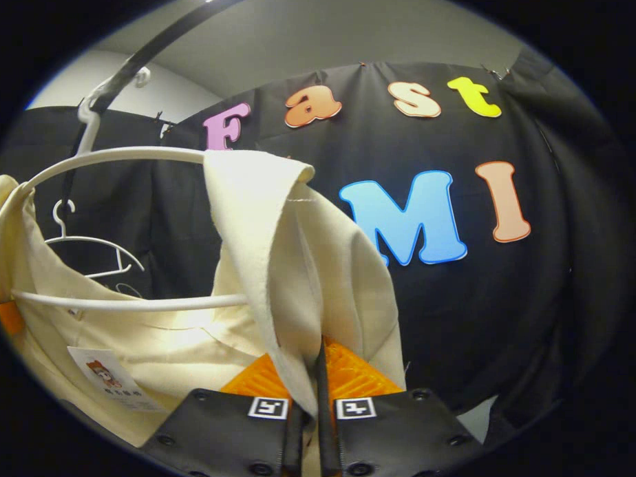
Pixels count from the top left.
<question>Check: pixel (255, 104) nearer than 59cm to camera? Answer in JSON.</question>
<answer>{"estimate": false}</answer>
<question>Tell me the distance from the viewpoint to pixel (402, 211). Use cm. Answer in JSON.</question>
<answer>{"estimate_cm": 60.0}</answer>
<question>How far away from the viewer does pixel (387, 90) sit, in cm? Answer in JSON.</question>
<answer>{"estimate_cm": 63.1}</answer>
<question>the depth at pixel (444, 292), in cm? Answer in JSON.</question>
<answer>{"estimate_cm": 55.7}</answer>
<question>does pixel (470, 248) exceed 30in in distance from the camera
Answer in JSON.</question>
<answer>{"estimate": false}</answer>
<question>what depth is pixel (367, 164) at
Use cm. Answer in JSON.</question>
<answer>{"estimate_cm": 64.0}</answer>
